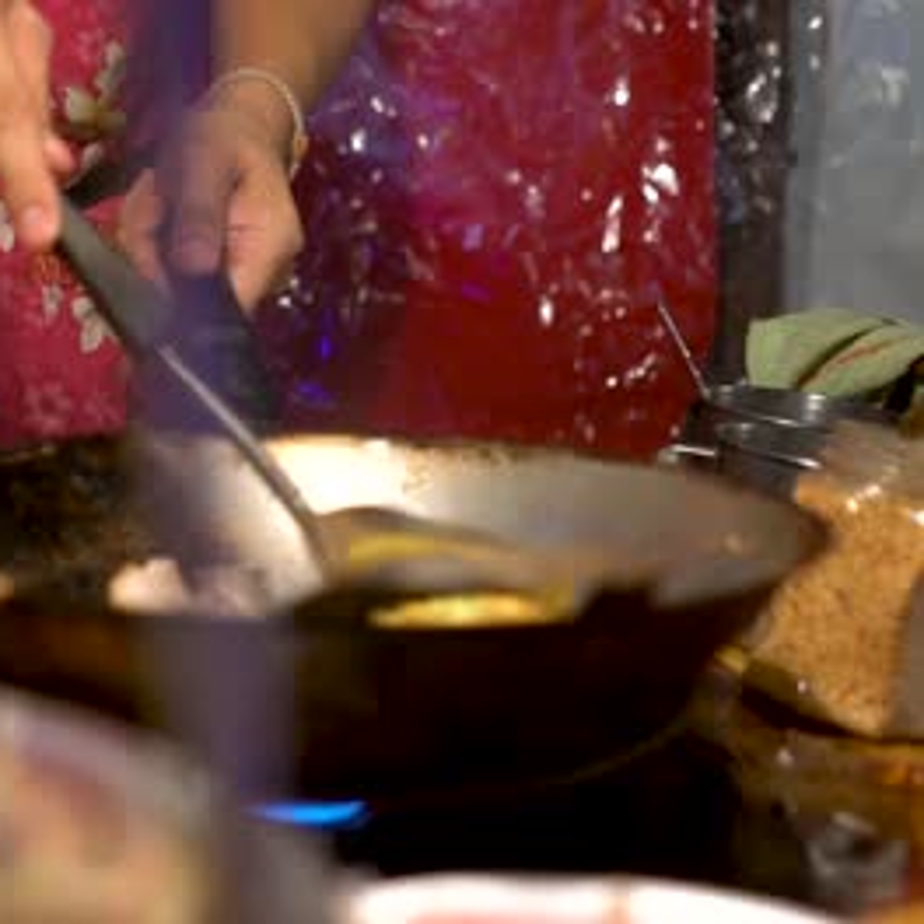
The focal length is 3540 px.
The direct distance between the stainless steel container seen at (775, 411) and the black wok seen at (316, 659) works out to 47 cm.
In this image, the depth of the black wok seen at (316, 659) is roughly 112 cm.
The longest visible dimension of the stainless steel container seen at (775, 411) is 9 cm.
